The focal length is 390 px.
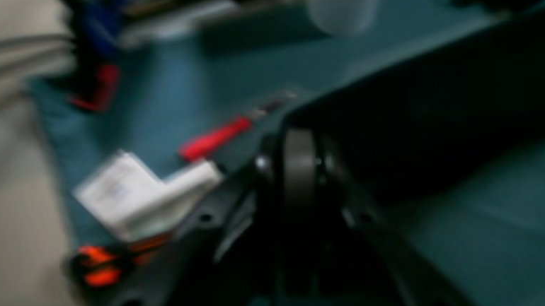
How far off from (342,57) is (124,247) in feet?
1.009

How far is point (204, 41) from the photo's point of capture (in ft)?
1.480

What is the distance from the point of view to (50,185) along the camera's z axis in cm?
40.6

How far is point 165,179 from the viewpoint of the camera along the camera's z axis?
0.407 meters

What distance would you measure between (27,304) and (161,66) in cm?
27.8

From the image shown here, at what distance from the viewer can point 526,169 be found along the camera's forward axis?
0.410m

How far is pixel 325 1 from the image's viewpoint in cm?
42.6

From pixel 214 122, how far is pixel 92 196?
0.480 feet

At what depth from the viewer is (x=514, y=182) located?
16.02 inches

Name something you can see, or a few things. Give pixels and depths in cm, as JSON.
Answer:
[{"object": "white box", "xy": [138, 195], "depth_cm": 39.9}]

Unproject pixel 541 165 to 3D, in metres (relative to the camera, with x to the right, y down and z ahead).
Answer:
(0.300, 0.014, 0.411)

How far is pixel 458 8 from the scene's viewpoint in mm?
458

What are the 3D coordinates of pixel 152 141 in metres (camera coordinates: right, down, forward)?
(-0.126, -0.011, 0.419)

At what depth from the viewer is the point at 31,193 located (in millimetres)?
404

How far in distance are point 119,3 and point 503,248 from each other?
0.476m
